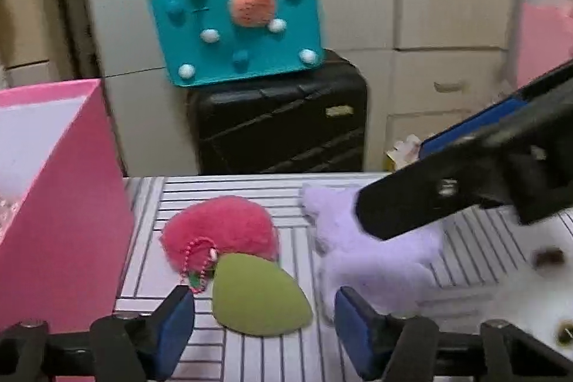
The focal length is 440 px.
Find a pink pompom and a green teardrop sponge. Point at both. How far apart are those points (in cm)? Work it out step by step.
Pink pompom: pixel (221, 231), depth ≈ 23.7 cm
Green teardrop sponge: pixel (259, 304), depth ≈ 20.9 cm
Gap in the image plane ≈ 3.9 cm
Depth gap = 23.7 - 20.9 = 2.8 cm
Total distance = √(gap in the image plane² + depth gap²) = √(3.9² + 2.8²) = 4.8 cm
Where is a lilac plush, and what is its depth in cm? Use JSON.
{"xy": [379, 263], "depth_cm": 21.7}
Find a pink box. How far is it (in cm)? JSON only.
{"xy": [68, 213], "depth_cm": 18.6}
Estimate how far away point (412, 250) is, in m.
0.225
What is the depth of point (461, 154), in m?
0.107
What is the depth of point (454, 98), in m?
1.098
